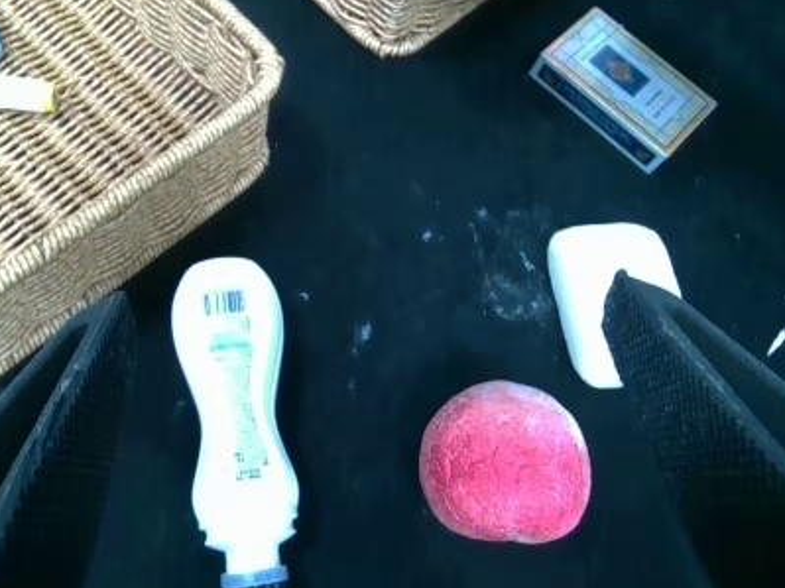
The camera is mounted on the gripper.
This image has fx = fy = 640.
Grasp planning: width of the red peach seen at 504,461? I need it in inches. 2.6in
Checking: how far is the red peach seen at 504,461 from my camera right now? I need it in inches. 9.4in
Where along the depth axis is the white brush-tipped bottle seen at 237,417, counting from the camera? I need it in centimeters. 25.7cm
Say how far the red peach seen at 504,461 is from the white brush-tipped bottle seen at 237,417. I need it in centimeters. 10.5cm
